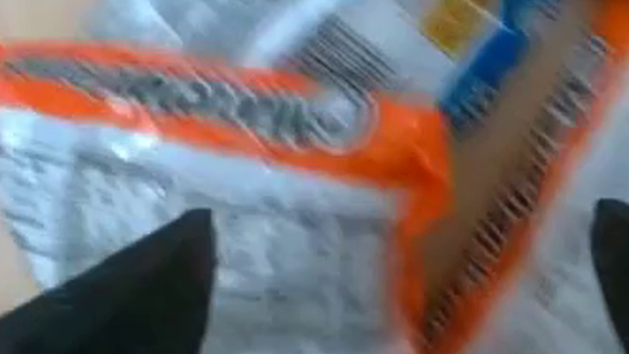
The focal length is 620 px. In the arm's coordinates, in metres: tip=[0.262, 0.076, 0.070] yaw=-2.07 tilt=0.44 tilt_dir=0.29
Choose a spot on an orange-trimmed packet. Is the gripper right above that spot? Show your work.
Orange-trimmed packet: at (295, 242)
Spot straight below the gripper: (466, 187)
Gap right in the image ≈ -0.030 m
Gap up in the image ≈ -0.007 m
Image right, in the arm's axes = (cos(yaw), sin(yaw)) = (cos(-2.07), sin(-2.07)) = (-0.479, -0.878)
Image up, in the arm's axes = (-sin(yaw), cos(yaw)) = (0.878, -0.479)
Move = gap right · image right + gap up · image up = -0.030 · (-0.479, -0.878) + (-0.007) · (0.878, -0.479) = (0.008, 0.030) m
Target = tip + move = (0.262, 0.076) + (0.008, 0.030) = (0.270, 0.106) m
Distance to move = √(0.008² + 0.030²) = 0.031 m
Lined up (within 0.02 m)? 0.031 ≥ 0.02, so no
